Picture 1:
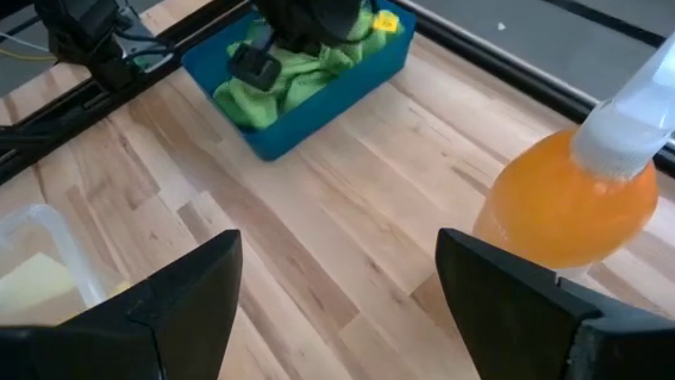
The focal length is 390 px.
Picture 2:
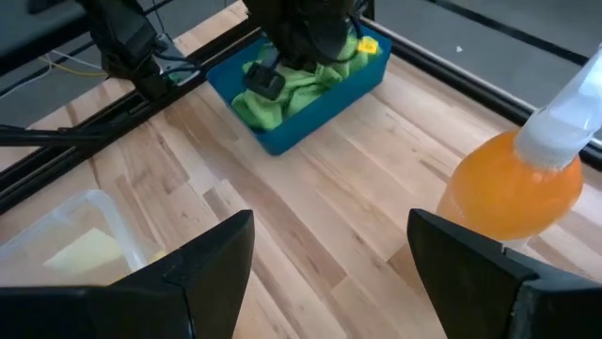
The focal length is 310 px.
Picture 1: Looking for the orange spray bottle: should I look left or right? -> right
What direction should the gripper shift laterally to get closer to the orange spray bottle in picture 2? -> right
